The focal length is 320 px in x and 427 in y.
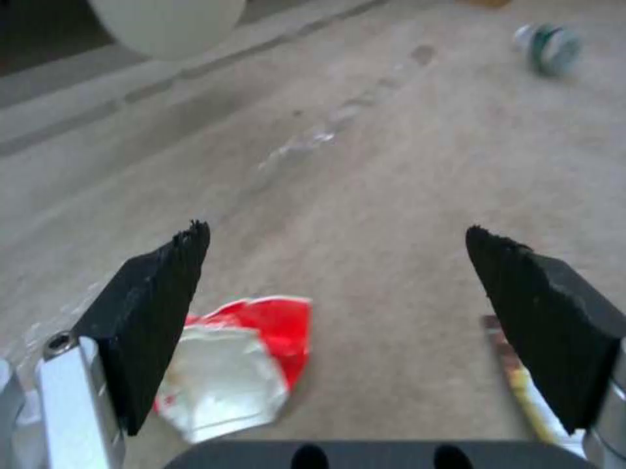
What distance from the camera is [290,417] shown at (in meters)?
0.26

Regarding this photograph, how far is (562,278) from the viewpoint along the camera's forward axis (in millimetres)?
86

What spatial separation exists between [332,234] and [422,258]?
0.10 metres

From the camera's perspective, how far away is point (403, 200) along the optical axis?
421 mm

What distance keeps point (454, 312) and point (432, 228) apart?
0.10 meters

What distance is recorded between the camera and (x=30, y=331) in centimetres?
31.8

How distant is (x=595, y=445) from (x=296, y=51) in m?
0.76

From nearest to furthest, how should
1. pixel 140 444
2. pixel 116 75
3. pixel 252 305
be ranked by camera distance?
pixel 140 444 → pixel 252 305 → pixel 116 75

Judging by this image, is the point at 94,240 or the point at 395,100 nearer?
the point at 94,240

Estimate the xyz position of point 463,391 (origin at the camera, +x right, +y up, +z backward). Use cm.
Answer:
(13.0, -10.1, -27.3)

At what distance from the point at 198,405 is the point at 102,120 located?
1.606ft

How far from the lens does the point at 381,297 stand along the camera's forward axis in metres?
0.33

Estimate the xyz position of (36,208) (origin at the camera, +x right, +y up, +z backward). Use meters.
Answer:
(-0.376, 0.028, -0.426)

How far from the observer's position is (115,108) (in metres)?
0.59

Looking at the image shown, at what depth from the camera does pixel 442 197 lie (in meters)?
0.42

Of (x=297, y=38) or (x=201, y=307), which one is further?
(x=297, y=38)

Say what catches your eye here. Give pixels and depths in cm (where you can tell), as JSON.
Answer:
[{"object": "dark-and-yellow wrapper", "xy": [522, 383], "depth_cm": 26.2}, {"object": "red-and-white wrapper", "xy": [240, 358]}]

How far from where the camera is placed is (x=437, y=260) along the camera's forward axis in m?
0.36
